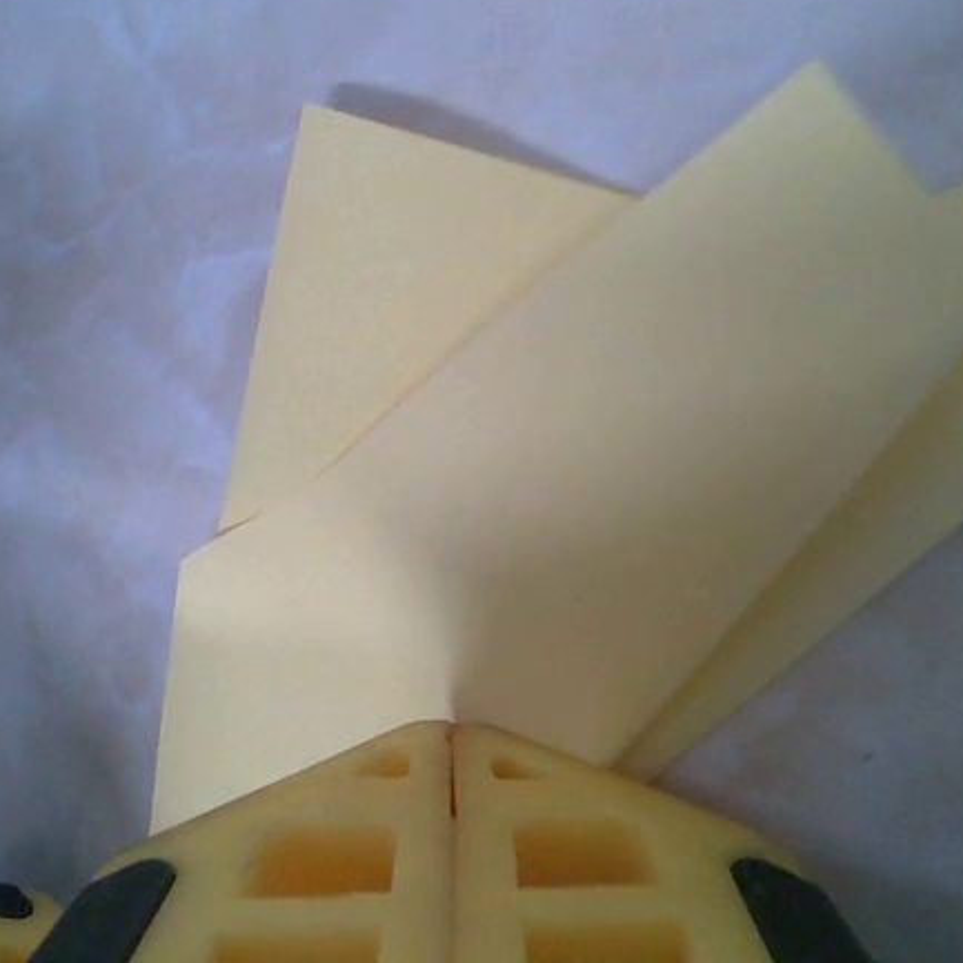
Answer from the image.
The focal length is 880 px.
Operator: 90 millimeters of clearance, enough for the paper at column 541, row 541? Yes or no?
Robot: yes
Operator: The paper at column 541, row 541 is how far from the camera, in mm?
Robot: 85 millimeters
